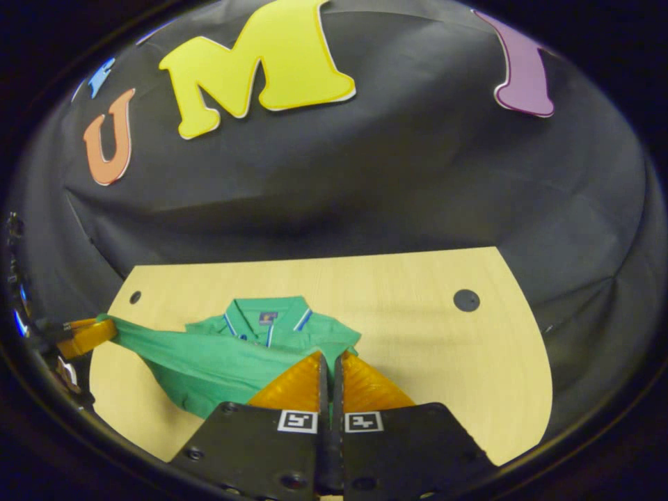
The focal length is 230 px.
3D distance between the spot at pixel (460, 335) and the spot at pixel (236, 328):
40.0 centimeters
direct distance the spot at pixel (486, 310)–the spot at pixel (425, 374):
18.1 centimeters
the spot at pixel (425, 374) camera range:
26.7 centimeters
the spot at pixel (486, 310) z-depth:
33.3 centimeters
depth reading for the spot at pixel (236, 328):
36.7 centimeters
